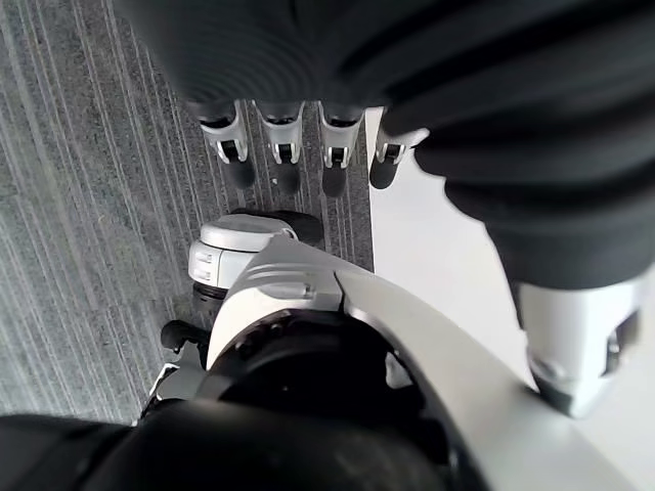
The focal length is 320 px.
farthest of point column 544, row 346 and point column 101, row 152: point column 101, row 152
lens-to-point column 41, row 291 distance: 23.5 inches
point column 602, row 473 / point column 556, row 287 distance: 1.6 inches
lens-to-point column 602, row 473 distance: 2.6 inches
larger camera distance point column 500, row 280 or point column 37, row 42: point column 37, row 42
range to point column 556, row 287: 2.6 inches
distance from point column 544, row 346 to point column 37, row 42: 30.1 inches
